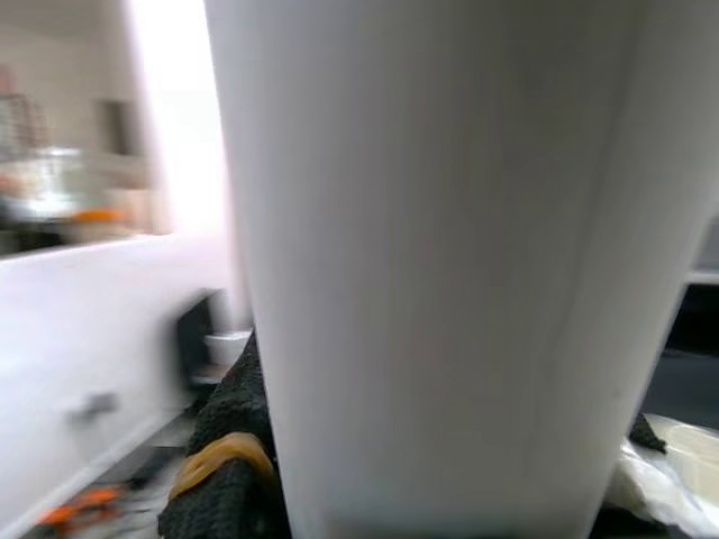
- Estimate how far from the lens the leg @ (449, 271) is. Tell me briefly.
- 0.048 metres, roughly.
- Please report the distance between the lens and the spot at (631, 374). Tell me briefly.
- Roughly 0.059 metres from the viewpoint.
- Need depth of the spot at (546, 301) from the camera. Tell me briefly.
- Approximately 0.049 metres.
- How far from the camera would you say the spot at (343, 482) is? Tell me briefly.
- Close to 0.062 metres.
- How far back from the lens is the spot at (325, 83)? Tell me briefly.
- 0.044 metres from the camera.
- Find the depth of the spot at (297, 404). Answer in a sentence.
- It's roughly 0.061 metres from the lens.
